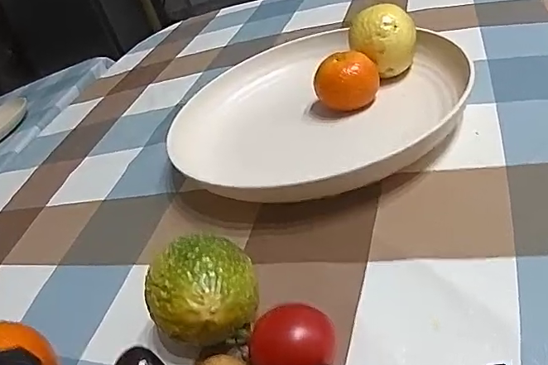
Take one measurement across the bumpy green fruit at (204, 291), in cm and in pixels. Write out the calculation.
Real span: about 4.5 cm
Edge pixels: (145, 301), (257, 283)
Apparent span = sqrt((257 - 145)^2 + (301 - 283)^2) = 113 px
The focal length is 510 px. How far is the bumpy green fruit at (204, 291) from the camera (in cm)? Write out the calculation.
Depth = focal length * real span / apparent span = 510 * 4.5 / 113 = 20.3 cm
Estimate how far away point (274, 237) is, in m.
0.26
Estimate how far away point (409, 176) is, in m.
0.26
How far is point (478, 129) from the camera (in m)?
0.27
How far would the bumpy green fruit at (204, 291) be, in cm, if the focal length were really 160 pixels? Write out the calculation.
Depth = focal length * real span / apparent span = 160 * 4.5 / 113 = 6.4 cm
